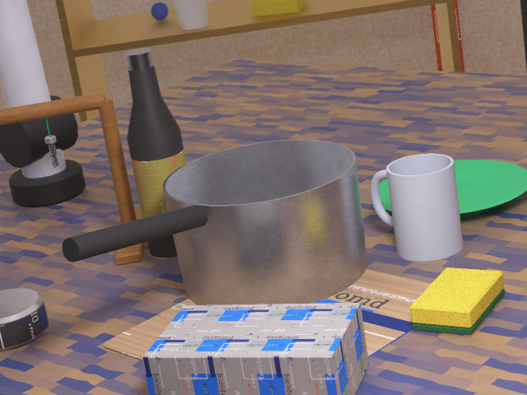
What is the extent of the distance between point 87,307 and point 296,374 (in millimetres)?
384

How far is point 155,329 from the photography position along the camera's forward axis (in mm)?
1303

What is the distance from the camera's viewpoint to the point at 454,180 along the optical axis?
1.359 m

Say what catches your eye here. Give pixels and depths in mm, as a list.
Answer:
- mug [421,206]: 1344 mm
- pot [259,235]: 1272 mm

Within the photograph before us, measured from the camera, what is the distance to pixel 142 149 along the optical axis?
1.449 metres

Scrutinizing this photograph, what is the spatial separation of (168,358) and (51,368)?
0.205 m

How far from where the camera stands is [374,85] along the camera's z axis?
2.054m

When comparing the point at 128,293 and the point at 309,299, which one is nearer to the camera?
the point at 309,299

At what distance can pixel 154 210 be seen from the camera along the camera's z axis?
1.472m

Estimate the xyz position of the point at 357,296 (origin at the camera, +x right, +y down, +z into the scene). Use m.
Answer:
(0.093, 0.098, 1.303)

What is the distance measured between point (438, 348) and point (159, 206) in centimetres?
41.9

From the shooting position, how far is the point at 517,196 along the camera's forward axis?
1.447m

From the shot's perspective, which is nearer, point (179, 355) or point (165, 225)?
point (179, 355)

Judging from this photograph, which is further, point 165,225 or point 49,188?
point 49,188

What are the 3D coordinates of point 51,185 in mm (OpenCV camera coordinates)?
(-276, -16, 1722)

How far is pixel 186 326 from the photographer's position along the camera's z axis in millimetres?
1150

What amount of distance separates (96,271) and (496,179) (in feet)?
1.547

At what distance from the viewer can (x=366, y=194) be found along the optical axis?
5.198 ft
